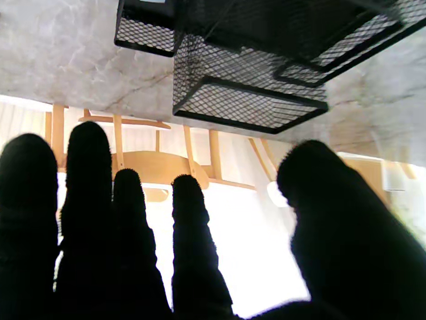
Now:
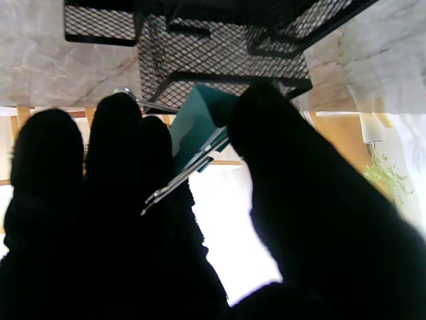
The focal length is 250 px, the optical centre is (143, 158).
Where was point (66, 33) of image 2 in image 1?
[116, 39]
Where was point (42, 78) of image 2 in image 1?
[82, 80]
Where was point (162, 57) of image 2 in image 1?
[197, 65]
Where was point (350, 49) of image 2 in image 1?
[373, 90]
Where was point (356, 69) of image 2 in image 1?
[379, 112]
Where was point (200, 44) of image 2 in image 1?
[233, 58]
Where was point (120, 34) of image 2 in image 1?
[161, 46]
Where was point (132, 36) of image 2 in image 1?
[171, 48]
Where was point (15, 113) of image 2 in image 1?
[51, 109]
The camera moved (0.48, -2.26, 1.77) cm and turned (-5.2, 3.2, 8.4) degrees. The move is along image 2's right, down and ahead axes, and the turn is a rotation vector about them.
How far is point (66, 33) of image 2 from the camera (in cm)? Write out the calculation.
Match in image 1: (116, 39)
Lens distortion: small
Without the rotation = (116, 39) rotated by (5.2, -3.2, -8.4) degrees = (80, 15)
Shift in y = 15 - 33 = -18 px
Pixels from centre = 15 - 158 = -143 px
Depth = (focal length · move down - pixels from centre · move ahead) / shift = (250 · (-2.26) - (-143) · 1.77) / (-18) = (-565 - (-253.11)) / (-18) = -311.89 / (-18) = 17.3 cm
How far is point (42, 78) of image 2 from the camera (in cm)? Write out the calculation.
Match in image 1: (82, 80)
Lens distortion: small
Without the rotation = (82, 80) rotated by (5.2, -3.2, -8.4) degrees = (52, 64)
Shift in y = 64 - 78 = -14 px
Pixels from centre = 64 - 158 = -94 px
Depth = (focal length · move down - pixels from centre · move ahead) / shift = (250 · (-2.26) - (-94) · 1.77) / (-14) = (-565 - (-166.38)) / (-14) = -398.62 / (-14) = 28.5 cm
